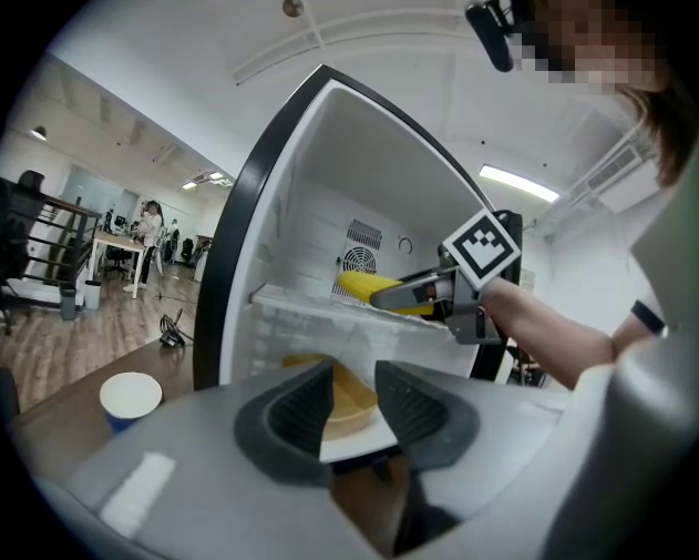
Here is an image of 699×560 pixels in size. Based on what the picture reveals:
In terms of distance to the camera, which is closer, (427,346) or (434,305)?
(434,305)

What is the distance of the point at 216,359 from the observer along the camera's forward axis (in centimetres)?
10.0

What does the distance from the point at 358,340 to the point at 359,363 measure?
0.201 feet

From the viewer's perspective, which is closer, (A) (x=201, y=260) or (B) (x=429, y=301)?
(B) (x=429, y=301)

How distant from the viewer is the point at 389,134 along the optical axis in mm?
175

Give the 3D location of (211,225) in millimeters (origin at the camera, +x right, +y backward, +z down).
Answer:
(-2813, -2752, -1095)

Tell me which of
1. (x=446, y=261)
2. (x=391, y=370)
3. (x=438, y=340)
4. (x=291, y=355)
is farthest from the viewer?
(x=438, y=340)

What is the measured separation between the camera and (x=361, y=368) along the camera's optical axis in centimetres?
40.2

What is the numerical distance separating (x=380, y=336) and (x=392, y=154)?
0.401m

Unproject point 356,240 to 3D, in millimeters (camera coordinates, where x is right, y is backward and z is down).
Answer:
(15, -380, -93)

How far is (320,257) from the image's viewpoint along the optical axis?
1.144ft

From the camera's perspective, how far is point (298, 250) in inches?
12.92

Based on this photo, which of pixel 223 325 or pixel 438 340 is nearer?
pixel 223 325

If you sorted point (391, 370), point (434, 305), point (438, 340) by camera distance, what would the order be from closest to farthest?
point (391, 370), point (434, 305), point (438, 340)

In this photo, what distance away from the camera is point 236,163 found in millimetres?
1950

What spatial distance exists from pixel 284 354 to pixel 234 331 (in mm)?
254

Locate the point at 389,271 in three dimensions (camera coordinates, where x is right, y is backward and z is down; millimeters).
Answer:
(103, -423, -23)

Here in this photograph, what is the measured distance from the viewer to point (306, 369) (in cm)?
9.5

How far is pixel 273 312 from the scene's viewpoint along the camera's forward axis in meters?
0.316

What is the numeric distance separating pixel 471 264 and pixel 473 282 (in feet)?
0.063

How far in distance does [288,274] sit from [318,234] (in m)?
0.104

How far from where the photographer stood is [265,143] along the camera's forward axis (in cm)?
10.3

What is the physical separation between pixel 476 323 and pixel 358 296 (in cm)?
17.4
